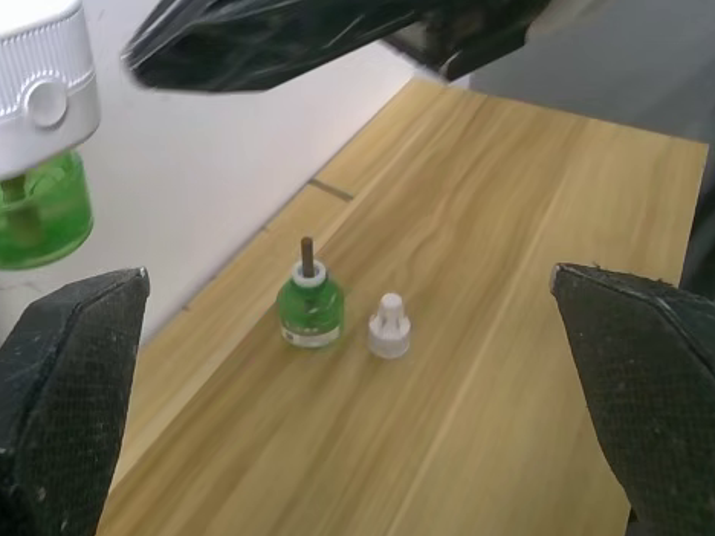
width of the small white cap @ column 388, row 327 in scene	2.6 cm.
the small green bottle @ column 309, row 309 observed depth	38.7 cm.
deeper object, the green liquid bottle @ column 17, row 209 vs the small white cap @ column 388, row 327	The small white cap.
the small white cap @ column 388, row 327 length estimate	4.3 cm.
